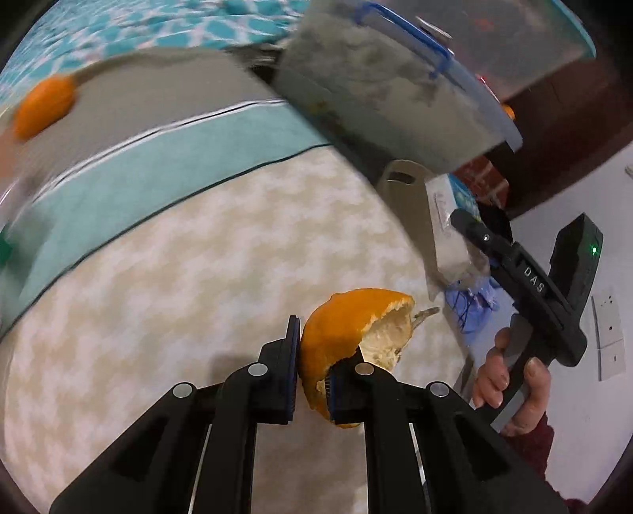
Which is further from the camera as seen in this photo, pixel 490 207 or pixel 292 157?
pixel 490 207

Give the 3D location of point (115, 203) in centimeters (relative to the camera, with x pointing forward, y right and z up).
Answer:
(12.2, -13.3, 4.2)

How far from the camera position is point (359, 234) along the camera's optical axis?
201 millimetres

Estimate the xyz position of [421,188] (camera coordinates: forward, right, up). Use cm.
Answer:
(38.0, 19.4, 13.6)

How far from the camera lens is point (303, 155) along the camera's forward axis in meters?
0.21

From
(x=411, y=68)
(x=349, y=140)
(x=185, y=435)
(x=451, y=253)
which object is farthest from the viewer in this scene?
(x=349, y=140)

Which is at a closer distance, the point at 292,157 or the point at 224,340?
the point at 224,340

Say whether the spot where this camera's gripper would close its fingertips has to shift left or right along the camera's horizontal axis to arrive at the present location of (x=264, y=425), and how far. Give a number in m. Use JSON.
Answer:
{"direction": "left", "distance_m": 0.027}

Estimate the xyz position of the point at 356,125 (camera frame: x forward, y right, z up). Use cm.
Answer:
(37.7, 8.0, 24.9)

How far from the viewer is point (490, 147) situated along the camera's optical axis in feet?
0.88

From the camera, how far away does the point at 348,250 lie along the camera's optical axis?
19.0 centimetres

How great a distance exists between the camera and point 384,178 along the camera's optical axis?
1.065 ft

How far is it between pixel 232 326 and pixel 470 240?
190mm

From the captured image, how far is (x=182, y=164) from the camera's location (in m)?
0.15

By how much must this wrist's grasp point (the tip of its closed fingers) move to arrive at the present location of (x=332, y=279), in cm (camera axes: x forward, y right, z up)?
(4.4, 1.6, 2.5)

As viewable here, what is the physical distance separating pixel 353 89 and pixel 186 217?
1.173 feet

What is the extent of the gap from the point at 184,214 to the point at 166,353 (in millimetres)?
88

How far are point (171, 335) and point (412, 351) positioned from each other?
17.8 cm

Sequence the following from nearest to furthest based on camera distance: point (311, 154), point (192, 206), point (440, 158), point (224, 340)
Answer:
point (224, 340) → point (192, 206) → point (311, 154) → point (440, 158)

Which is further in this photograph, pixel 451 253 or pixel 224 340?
pixel 451 253

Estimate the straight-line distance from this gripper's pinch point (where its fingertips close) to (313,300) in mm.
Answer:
33

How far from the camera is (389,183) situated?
0.37 meters

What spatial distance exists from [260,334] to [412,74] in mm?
388

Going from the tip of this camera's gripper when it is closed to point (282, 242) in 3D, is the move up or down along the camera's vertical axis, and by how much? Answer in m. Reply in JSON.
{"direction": "up", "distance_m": 0.050}

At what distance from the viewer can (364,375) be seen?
71 millimetres

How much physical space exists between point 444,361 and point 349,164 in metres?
0.22

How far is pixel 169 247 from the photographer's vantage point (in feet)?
0.43
